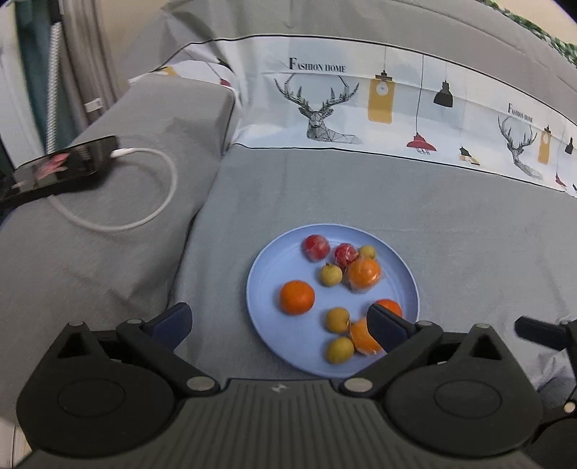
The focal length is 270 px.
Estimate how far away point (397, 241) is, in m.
0.37
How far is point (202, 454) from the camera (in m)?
0.04
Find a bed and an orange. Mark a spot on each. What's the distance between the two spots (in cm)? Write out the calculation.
Bed: pixel (450, 231), depth ≈ 38.3 cm
Orange: pixel (297, 297), depth ≈ 27.4 cm
Offset across the image ≈ 27.4 cm
Depth offset = 38.3 − 27.4 = 10.9 cm
Distance = √(offset across the image² + depth offset²) = √(27.4² + 10.9²) = 29.5 cm
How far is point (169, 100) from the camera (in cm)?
32.0
